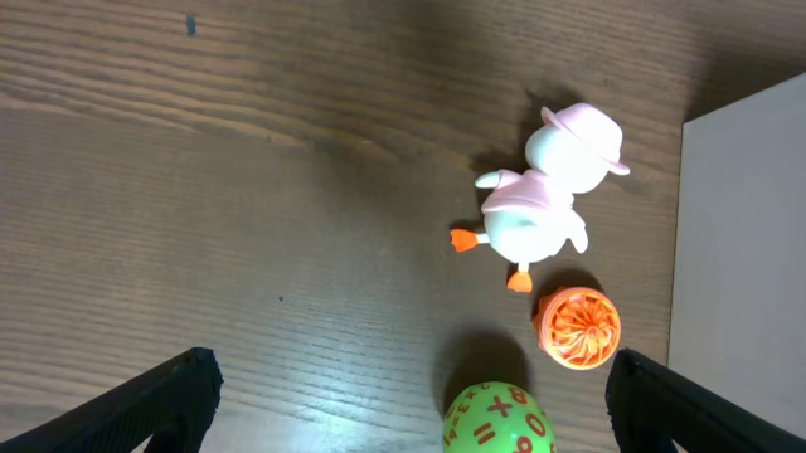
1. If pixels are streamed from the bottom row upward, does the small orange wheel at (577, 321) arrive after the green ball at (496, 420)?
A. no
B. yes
B. yes
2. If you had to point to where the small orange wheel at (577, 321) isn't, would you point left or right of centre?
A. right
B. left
B. left
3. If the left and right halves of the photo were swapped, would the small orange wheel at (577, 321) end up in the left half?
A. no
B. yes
B. yes
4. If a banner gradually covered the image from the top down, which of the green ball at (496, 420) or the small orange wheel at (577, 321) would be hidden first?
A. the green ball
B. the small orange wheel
B. the small orange wheel
